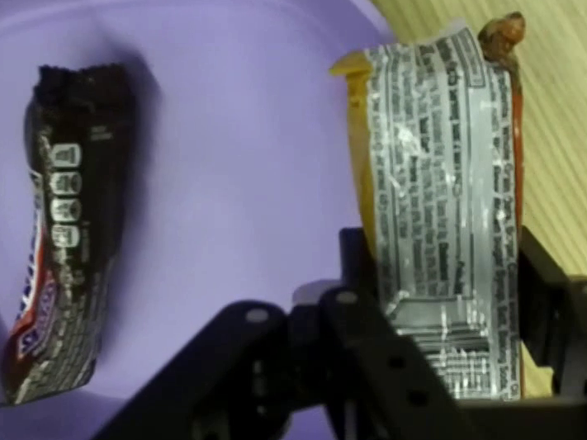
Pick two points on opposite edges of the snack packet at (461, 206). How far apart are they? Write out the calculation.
True size ≈ 3.8 cm
Edges: (359, 206), (521, 207)
Apparent size = √((521 - 359)² + (207 - 206)²) = 162 px
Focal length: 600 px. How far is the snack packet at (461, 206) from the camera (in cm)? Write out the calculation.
Depth = focal length × true size / apparent size = 600 × 3.8 / 162 = 14.1 cm
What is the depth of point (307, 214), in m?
0.217
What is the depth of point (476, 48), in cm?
14.1
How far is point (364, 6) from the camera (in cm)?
16.4
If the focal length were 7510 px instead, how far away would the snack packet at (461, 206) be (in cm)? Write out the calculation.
Depth = focal length × true size / apparent size = 7510 × 3.8 / 162 = 176.2 cm
